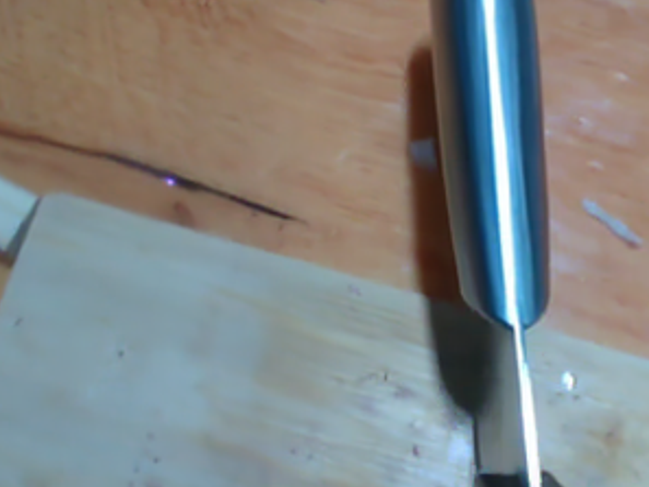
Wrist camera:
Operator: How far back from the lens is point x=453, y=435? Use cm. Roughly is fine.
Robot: ~27 cm.
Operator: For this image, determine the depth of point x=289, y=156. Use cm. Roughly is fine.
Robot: ~32 cm.
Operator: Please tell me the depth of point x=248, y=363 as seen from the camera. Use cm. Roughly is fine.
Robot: ~28 cm.
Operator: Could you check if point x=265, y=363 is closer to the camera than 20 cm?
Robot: No.
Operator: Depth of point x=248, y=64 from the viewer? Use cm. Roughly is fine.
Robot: ~33 cm.
